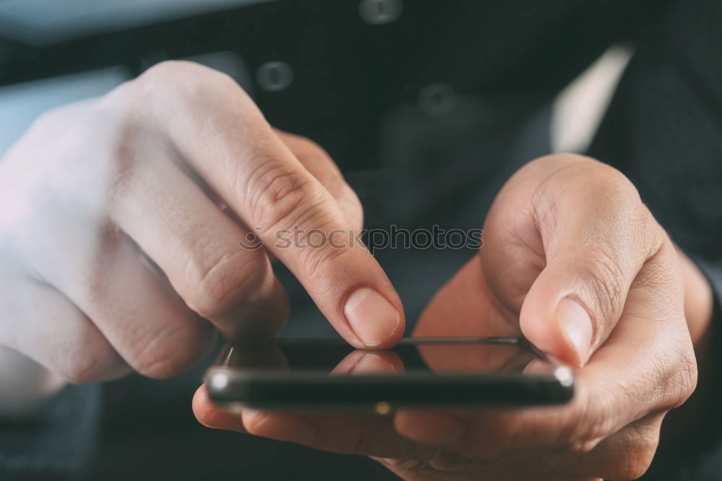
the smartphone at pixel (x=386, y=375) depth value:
11.4 centimetres
